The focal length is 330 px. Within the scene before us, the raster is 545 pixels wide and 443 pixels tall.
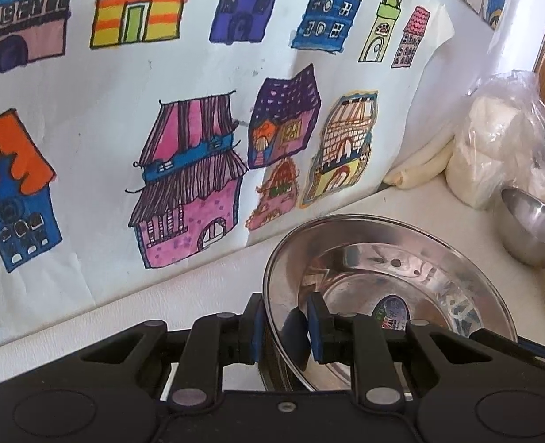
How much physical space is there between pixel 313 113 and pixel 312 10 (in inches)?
3.02

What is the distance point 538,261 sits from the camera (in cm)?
27.6

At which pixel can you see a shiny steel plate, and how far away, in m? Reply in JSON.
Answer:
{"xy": [372, 258], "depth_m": 0.207}

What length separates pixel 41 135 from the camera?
111mm

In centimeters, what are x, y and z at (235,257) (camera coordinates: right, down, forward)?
(-2.7, 2.6, 24.0)

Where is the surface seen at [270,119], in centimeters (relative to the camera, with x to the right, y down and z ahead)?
(-0.1, -6.3, 19.6)

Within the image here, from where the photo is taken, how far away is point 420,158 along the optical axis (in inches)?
15.07

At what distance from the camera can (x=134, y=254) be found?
7.43 inches

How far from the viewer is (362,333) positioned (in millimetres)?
89

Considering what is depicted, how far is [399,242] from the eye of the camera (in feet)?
0.685

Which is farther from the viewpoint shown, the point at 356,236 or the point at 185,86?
the point at 356,236

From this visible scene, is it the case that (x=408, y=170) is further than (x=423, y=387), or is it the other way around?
(x=408, y=170)

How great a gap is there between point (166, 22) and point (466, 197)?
0.394 meters

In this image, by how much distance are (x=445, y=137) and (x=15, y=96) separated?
455mm

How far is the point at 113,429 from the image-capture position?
0.152 feet

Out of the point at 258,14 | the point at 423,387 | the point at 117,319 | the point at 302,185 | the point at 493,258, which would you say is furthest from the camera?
the point at 493,258

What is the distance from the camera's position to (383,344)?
0.266 ft

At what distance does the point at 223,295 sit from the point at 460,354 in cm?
16.1
